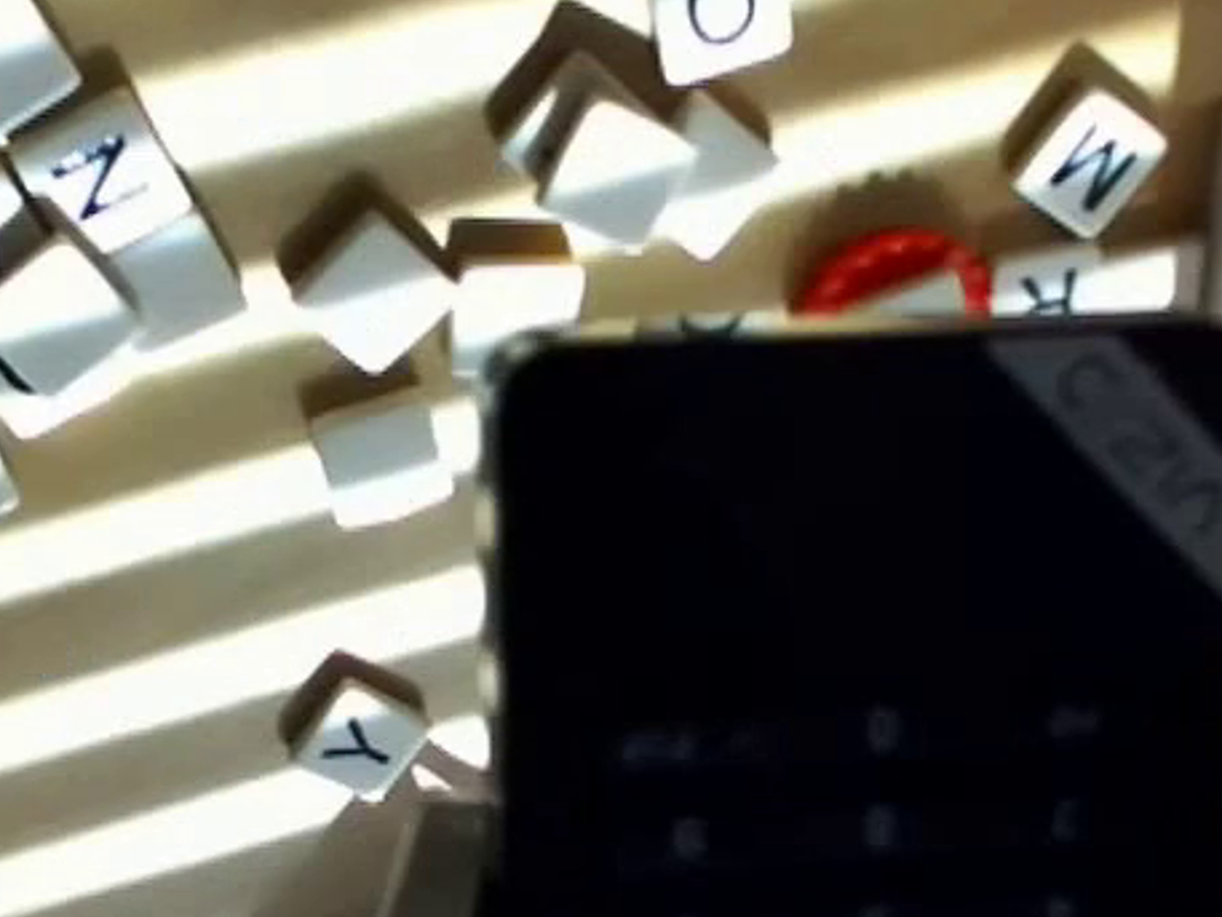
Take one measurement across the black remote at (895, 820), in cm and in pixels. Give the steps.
True size ≈ 5.3 cm
Edge pixels: (500, 801), (1221, 836)
Size in the image = sqrt((1221 - 500)^2 + (836 - 801)^2) = 722 px
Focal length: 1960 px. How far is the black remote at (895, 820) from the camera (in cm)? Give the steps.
Depth = focal length * true size / size in the image = 1960 * 5.3 / 722 = 14.4 cm
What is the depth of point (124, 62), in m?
0.273
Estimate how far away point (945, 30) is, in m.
0.296
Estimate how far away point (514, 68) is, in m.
0.285
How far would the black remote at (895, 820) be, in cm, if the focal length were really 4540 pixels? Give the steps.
Depth = focal length * true size / size in the image = 4540 * 5.3 / 722 = 33.3 cm
